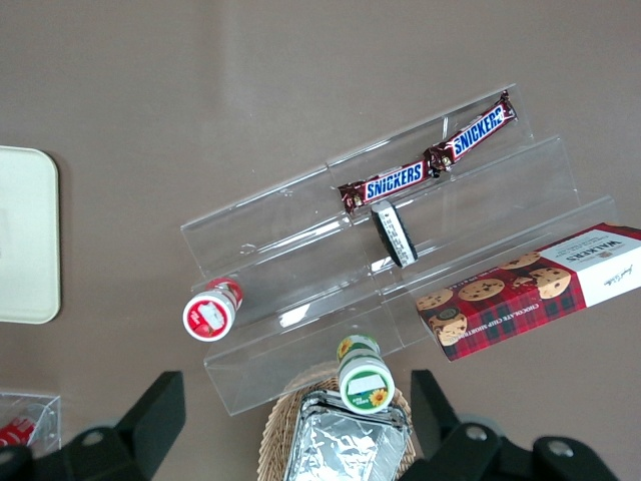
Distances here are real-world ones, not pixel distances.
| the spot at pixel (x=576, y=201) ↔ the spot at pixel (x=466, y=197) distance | 0.157 meters |
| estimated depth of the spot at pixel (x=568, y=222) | 0.564 meters |
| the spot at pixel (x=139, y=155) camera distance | 0.552 meters |
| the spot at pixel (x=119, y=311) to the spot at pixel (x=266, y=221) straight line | 0.253 meters |
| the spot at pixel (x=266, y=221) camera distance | 0.566 meters |
